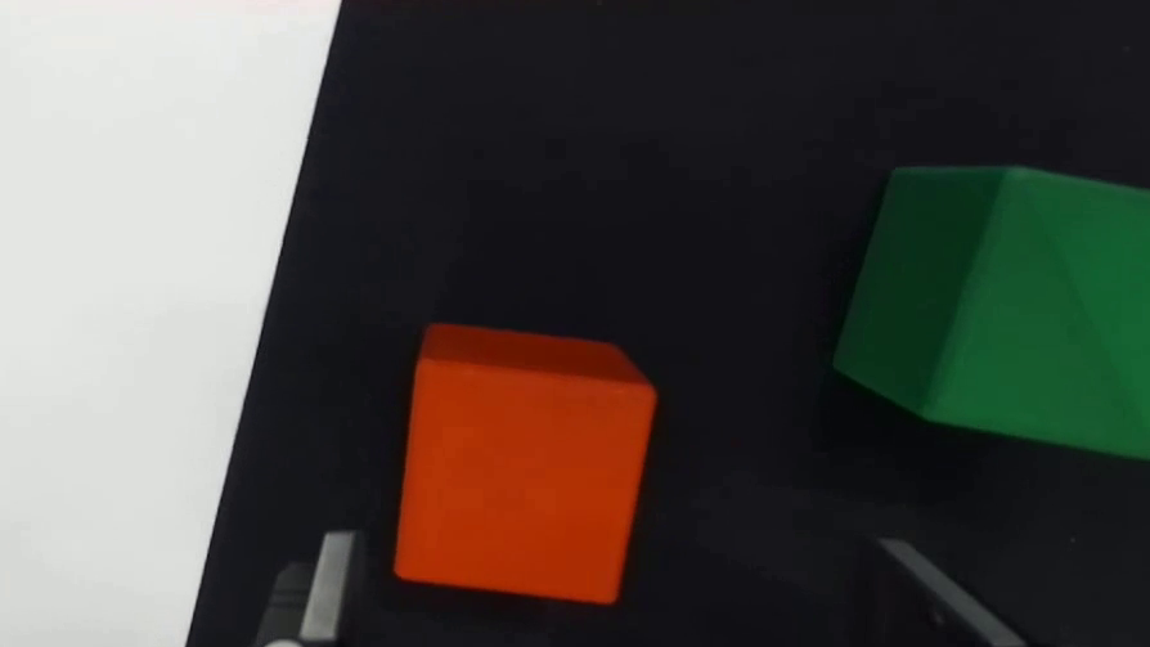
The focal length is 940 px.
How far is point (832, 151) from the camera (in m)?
0.229
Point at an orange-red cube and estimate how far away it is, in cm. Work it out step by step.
Pixel: (526, 466)
Endpoints: (406, 450), (642, 478)
Span in the image = sqrt((642 - 406)^2 + (478 - 450)^2) = 238 px
Physical span ≈ 4.9 cm
Distance from the camera = focal length * physical span / span in the image = 940 * 4.9 / 238 = 19.4 cm
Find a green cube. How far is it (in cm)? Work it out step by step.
Pixel: (1061, 315)
Endpoints: (1022, 438), (1070, 176)
Span in the image = sqrt((1070 - 1022)^2 + (438 - 176)^2) = 266 px
Physical span ≈ 5.0 cm
Distance from the camera = focal length * physical span / span in the image = 940 * 5.0 / 266 = 17.7 cm
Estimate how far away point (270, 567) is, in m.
0.272
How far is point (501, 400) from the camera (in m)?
0.191
